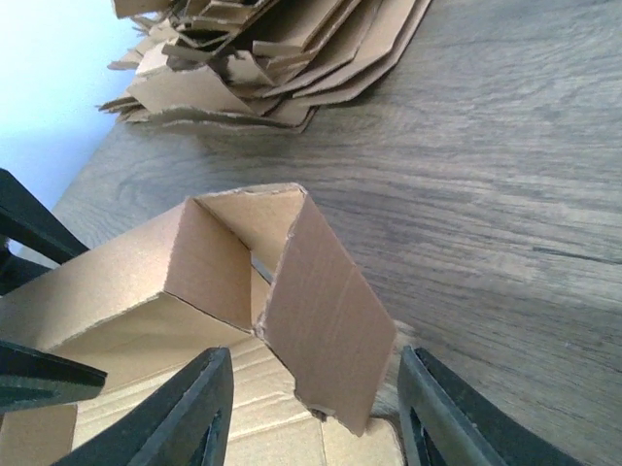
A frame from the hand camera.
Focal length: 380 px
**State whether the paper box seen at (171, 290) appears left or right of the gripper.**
left

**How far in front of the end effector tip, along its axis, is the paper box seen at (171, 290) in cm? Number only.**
2.7

